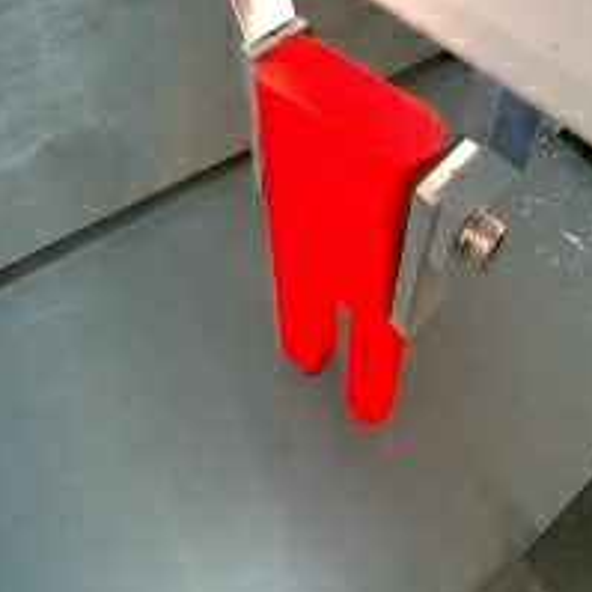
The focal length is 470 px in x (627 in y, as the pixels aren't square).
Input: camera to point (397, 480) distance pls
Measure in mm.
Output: 174
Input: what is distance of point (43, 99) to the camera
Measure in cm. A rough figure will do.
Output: 24
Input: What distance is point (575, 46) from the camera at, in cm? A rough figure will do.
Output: 6
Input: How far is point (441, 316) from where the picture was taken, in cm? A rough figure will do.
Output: 21
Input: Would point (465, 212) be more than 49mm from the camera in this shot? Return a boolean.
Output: true
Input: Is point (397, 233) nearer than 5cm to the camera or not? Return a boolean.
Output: false
